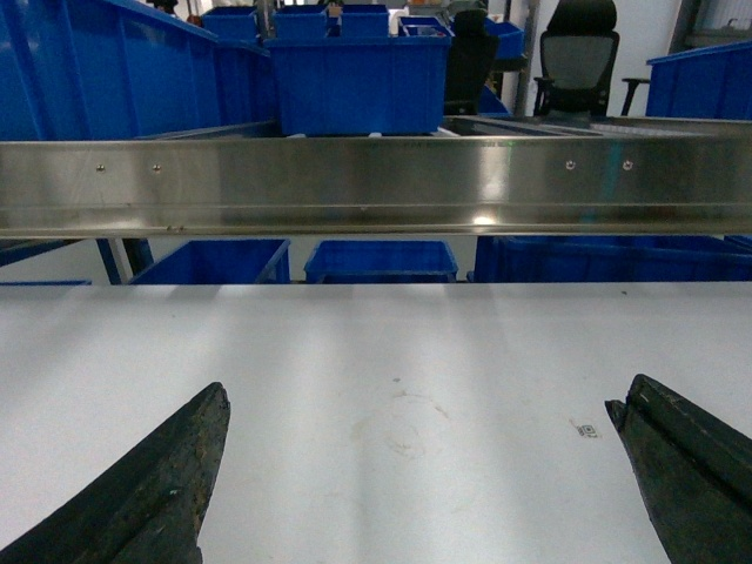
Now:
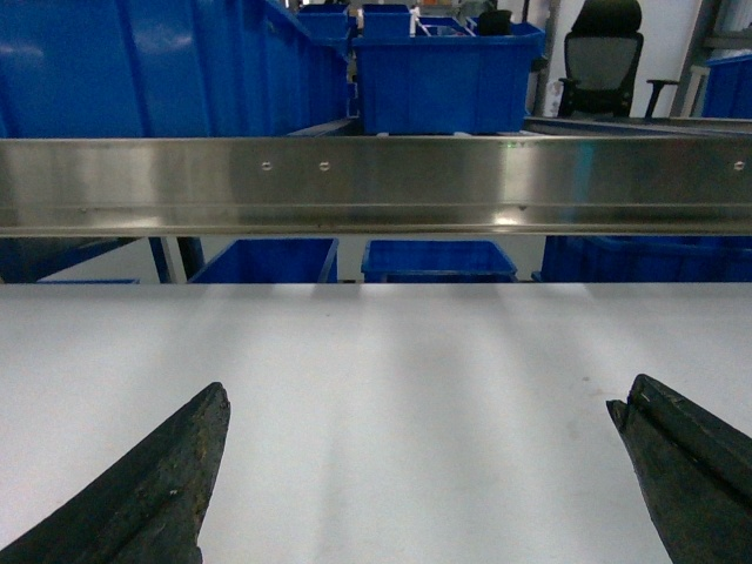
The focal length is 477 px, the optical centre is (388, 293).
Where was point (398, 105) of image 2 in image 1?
[315, 106]
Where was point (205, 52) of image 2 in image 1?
[29, 55]
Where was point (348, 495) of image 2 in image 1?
hidden
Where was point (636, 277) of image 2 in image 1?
[545, 277]
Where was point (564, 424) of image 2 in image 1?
[354, 424]
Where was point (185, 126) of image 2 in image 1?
[20, 129]
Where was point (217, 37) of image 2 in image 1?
[41, 39]
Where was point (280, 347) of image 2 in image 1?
[115, 346]
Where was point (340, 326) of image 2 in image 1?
[184, 325]
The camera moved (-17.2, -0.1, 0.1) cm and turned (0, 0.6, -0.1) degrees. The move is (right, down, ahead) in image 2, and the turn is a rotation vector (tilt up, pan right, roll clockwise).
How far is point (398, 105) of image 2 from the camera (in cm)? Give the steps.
Match in image 1: (315, 106)
Lens distortion: small
Corrected for the turn = (315, 106) rotated by (0, -0.6, 0.1) degrees = (310, 106)
Parallax in x = 310 − 398 = -88 px
Pixels from centre = 310 − 388 = -78 px
Depth = (focal length × move right − pixels from centre × move ahead) / parallax = (477 × (-17.2) − (-78) × 0.1) / (-88) = (-8204.4 − (-7.8)) / (-88) = -8196.6 / (-88) = 93.1 cm
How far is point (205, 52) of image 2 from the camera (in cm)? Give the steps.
Match in image 1: (29, 55)
Lens distortion: small
Corrected for the turn = (29, 55) rotated by (0, -0.6, 0.1) degrees = (22, 52)
Parallax in x = 22 − 205 = -183 px
Pixels from centre = 22 − 388 = -366 px
Depth = (focal length × move right − pixels from centre × move ahead) / parallax = (477 × (-17.2) − (-366) × 0.1) / (-183) = (-8204.4 − (-36.6)) / (-183) = -8167.8 / (-183) = 44.6 cm
